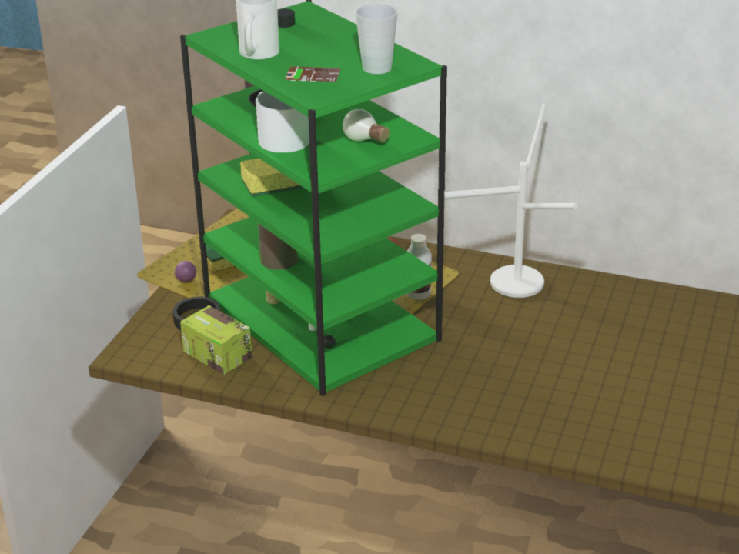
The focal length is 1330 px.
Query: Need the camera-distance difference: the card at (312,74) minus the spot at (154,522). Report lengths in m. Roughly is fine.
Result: roughly -0.9 m
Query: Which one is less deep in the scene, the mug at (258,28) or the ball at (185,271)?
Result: the mug
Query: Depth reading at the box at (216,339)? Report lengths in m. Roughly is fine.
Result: roughly 2.4 m
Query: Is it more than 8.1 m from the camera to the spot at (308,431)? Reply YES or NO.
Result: NO
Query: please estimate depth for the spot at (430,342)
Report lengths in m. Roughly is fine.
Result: roughly 2.5 m
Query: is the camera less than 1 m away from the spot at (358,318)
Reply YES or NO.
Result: NO
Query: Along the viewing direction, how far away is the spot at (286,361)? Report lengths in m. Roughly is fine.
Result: roughly 2.5 m
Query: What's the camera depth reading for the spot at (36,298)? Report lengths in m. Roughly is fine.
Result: roughly 2.7 m
